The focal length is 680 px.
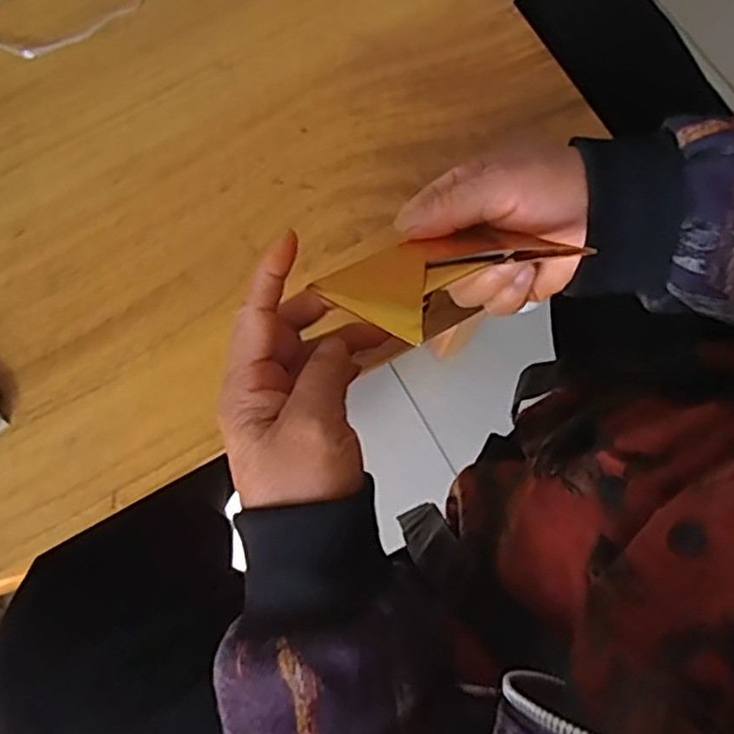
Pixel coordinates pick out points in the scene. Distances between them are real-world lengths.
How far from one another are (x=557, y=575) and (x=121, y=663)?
0.286 meters

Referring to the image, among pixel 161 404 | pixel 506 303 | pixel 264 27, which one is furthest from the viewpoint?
pixel 264 27

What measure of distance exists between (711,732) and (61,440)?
0.317 metres

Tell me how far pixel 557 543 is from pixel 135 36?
0.383m

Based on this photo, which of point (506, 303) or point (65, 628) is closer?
point (506, 303)

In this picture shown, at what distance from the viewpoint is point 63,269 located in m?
0.390

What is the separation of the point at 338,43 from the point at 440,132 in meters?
0.090

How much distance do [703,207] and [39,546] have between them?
366 mm

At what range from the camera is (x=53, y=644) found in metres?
0.423

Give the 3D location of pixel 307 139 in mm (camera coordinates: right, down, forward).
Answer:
(-36, -139, 402)

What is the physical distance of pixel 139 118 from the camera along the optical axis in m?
0.402

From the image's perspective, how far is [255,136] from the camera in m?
0.401

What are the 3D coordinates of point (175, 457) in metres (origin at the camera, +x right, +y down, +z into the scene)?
(-0.104, 0.048, 0.373)

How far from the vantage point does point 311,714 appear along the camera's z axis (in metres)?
0.247

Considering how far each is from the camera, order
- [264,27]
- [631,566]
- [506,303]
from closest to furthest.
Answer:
[631,566]
[506,303]
[264,27]

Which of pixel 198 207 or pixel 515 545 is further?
pixel 198 207

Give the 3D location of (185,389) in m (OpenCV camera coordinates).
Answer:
(-0.102, 0.012, 0.378)

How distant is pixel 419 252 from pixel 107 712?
33.7cm

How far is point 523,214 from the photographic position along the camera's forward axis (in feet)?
1.006

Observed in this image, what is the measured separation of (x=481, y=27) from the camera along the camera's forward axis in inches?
16.41

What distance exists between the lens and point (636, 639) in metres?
0.248

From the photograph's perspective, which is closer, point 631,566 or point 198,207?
point 631,566

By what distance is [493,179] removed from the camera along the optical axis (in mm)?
303
